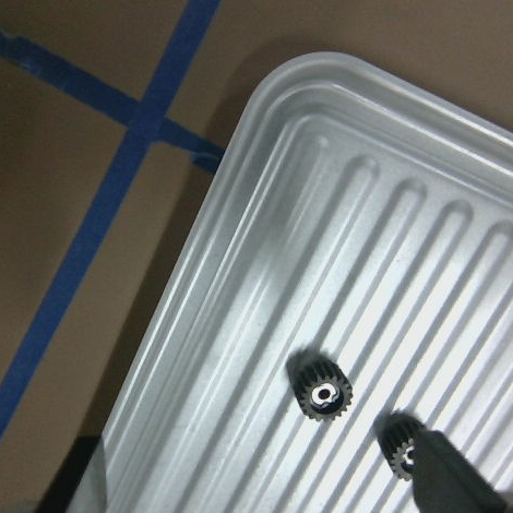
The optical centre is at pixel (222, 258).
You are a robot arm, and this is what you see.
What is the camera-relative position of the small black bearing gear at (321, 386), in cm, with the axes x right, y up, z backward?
(3.9, -5.1, -20.0)

